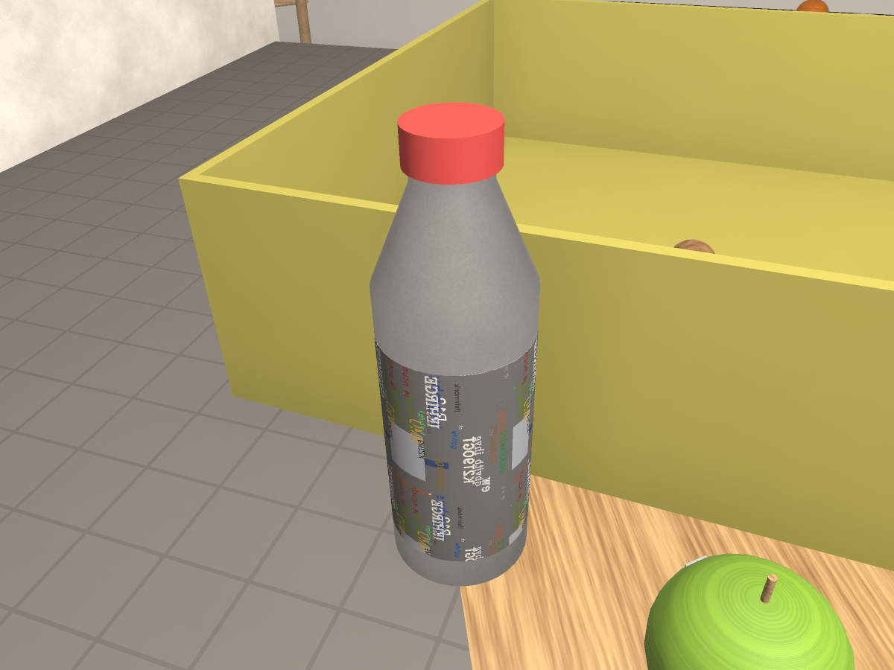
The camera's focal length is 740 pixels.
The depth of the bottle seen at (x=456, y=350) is 8.6 inches.
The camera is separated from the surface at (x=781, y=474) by 11.0 inches.
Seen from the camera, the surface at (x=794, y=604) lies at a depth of 8.3 inches.
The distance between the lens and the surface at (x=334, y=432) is 14.0 inches.
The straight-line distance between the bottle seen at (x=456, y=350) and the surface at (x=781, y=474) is 5.7 inches.
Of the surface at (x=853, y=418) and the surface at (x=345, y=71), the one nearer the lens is the surface at (x=853, y=418).
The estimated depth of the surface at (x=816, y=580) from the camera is 11.0 inches.
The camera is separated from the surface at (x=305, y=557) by 11.7 inches.
